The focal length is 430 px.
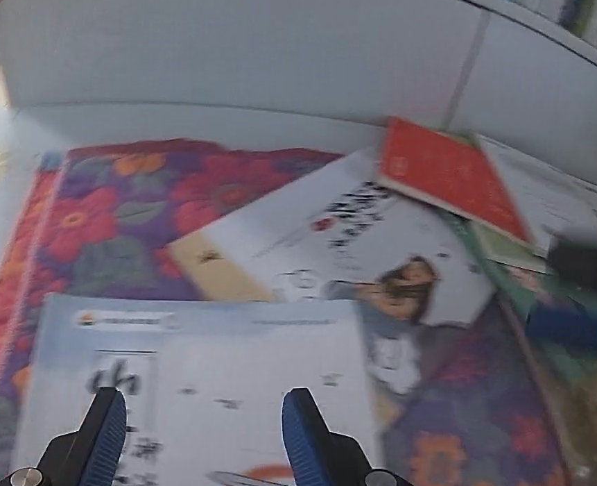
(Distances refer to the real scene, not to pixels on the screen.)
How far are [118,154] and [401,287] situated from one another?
244 millimetres

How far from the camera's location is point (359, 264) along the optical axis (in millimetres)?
282

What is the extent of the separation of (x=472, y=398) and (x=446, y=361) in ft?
0.098

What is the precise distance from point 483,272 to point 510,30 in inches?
11.34

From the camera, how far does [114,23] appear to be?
1.110 ft

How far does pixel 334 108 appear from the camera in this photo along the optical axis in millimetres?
451

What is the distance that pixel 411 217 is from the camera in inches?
13.07

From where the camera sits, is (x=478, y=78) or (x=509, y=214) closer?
(x=509, y=214)

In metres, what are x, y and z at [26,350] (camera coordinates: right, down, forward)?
(-0.145, 0.056, 0.189)

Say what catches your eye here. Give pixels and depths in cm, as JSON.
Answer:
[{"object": "warrior book", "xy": [204, 368], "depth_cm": 19.3}, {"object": "floral cloth", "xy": [120, 200], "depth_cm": 28.1}, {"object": "red book", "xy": [446, 172], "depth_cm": 37.9}, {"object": "white girl-cover book", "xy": [342, 241], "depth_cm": 29.3}]

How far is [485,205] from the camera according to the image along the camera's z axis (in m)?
0.353

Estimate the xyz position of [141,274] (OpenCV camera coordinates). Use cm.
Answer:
(-9.2, 1.8, 23.8)

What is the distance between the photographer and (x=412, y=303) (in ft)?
0.893

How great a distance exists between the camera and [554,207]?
0.390 meters

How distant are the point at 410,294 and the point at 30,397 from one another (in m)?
0.235

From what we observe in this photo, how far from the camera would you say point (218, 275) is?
24.7 centimetres

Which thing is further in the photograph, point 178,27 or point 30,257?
point 178,27

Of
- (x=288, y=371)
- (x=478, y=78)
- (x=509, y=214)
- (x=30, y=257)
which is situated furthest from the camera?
(x=478, y=78)
